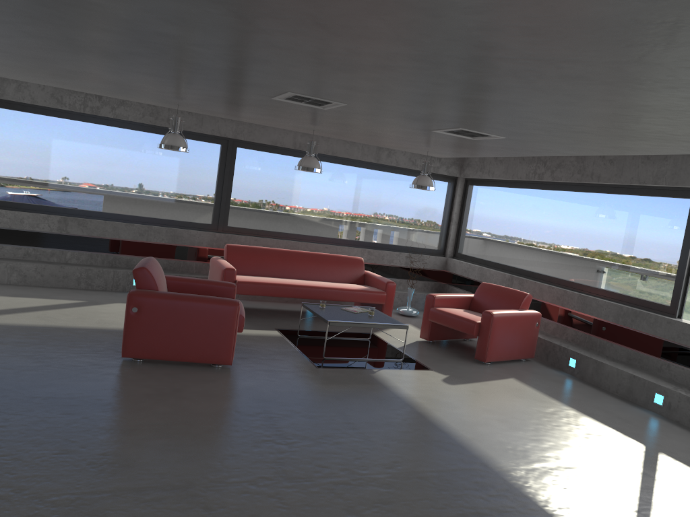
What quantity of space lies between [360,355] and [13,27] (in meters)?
4.68

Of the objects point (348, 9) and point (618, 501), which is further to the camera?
point (618, 501)

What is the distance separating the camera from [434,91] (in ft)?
14.2

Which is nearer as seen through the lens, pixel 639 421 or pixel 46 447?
pixel 46 447

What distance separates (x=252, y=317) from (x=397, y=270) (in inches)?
134

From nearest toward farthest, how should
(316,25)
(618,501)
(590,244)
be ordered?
(316,25), (618,501), (590,244)

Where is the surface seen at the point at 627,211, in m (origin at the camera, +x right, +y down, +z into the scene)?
(3.62, -0.61, 7.66)

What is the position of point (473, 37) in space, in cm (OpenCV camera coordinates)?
(61, -106, 286)

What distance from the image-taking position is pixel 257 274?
8.80 metres

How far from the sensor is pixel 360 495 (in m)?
3.69

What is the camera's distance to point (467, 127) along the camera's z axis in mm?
5845

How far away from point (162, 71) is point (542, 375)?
5438 mm

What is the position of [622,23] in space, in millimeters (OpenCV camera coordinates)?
(1112, -942, 2397)

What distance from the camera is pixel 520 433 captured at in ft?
17.0

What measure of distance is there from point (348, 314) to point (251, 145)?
371 cm

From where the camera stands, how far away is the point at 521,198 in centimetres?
957

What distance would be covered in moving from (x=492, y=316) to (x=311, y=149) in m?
3.24

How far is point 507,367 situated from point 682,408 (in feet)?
6.36

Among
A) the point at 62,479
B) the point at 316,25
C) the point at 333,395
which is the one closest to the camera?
the point at 316,25

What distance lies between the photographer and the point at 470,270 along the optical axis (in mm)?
10349

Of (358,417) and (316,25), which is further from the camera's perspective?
(358,417)

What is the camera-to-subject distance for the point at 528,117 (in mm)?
4808

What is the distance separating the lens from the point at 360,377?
614 centimetres
